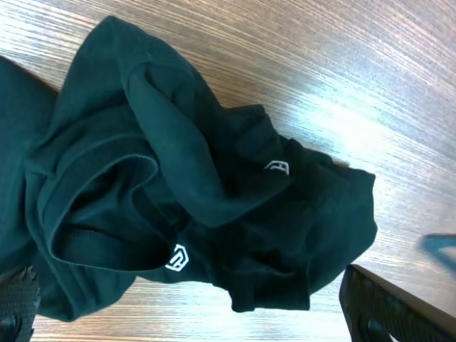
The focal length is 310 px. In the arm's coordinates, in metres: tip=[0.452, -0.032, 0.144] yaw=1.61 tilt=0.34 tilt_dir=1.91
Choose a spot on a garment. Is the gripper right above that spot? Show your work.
Garment: pixel (149, 184)
Where the gripper would land: (134, 166)
Offset right in the picture ≈ 0.010 m
Offset up in the picture ≈ -0.016 m
Picture right, in the arm's axes = (cos(yaw), sin(yaw)) = (cos(1.61), sin(1.61)) = (-0.039, 0.999)
Picture up, in the arm's axes = (-sin(yaw), cos(yaw)) = (-0.999, -0.039)
Move = offset right · picture right + offset up · picture up = 0.010 · (-0.039, 0.999) + (-0.016) · (-0.999, -0.039) = (0.016, 0.011) m
Target = tip + move = (0.452, -0.032) + (0.016, 0.011) = (0.468, -0.021) m
Distance to move = √(0.016² + 0.011²) = 0.019 m
Lined up (within 0.02 m)? 0.019 < 0.02, so yes
